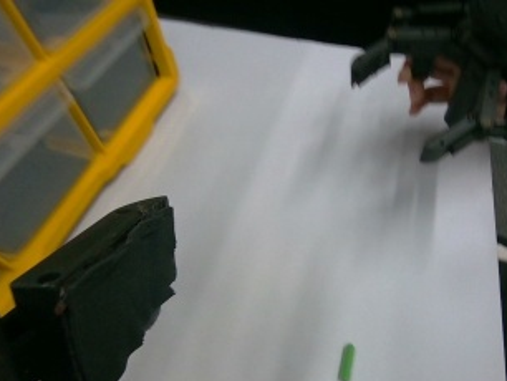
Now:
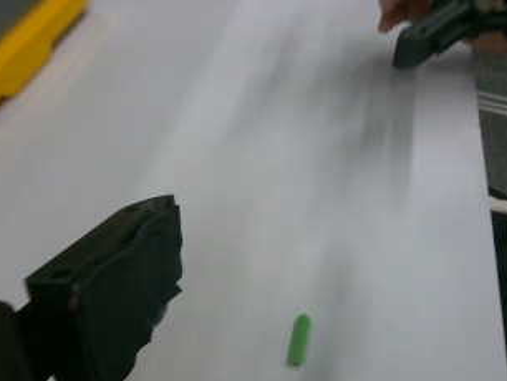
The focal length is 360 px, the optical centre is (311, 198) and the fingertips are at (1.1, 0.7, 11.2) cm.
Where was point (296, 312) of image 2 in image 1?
[344, 341]
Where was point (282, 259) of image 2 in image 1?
[332, 299]
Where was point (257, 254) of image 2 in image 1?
[313, 294]
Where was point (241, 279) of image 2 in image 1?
[302, 313]
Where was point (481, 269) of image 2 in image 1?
[488, 310]
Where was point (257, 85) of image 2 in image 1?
[310, 152]
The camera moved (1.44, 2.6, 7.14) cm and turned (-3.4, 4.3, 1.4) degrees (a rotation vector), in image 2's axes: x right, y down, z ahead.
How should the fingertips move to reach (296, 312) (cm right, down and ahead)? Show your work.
In image 1: (344, 341)
Lens distortion: small
With the camera's turn undone = (344, 341) rotated by (3.4, -4.3, -1.4) degrees = (320, 316)
Disparity in x = 320 − 296 = 24 px
Pixels from centre = 320 − 311 = 9 px
Depth = (focal length × move right − pixels from centre × move ahead) ÷ disparity = (360 × 1.44 − 9 × 7.14) ÷ 24 = (518.4 − 64.26) ÷ 24 = 454.14 ÷ 24 = 18.9 cm
Right of the camera = (x − centre x) × depth ÷ focal length = (296 − 311) × 18.9 ÷ 360 = -0.8 cm
Down from the camera = (y − centre y) × depth ÷ focal length = (312 − 198) × 18.9 ÷ 360 = 6.0 cm
Offset = (right, down, depth) − fingertips = (-0.8, 6.0, 18.9) − (1.1, 0.7, 11.2) = (-1.9, 5.3, 7.7) cm
If I closed now, would that point be between the fingertips? no
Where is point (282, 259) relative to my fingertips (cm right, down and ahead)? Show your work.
In image 1: (332, 299)
Lens distortion: small
With the camera's turn undone = (332, 299) rotated by (3.4, -4.3, -1.4) degrees = (307, 276)
Disparity in x = 307 − 282 = 25 px
Pixels from centre = 307 − 311 = -4 px
Depth = (focal length × move right − pixels from centre × move ahead) ÷ disparity = (360 × 1.44 − (-4) × 7.14) ÷ 25 = (518.4 − (-28.56)) ÷ 25 = 546.96 ÷ 25 = 21.9 cm
Right of the camera = (x − centre x) × depth ÷ focal length = (282 − 311) × 21.9 ÷ 360 = -1.8 cm
Down from the camera = (y − centre y) × depth ÷ focal length = (259 − 198) × 21.9 ÷ 360 = 3.7 cm
Offset = (right, down, depth) − fingertips = (-1.8, 3.7, 21.9) − (1.1, 0.7, 11.2) = (-2.9, 3.0, 10.7) cm
If I closed now, would that point be between the fingertips? no
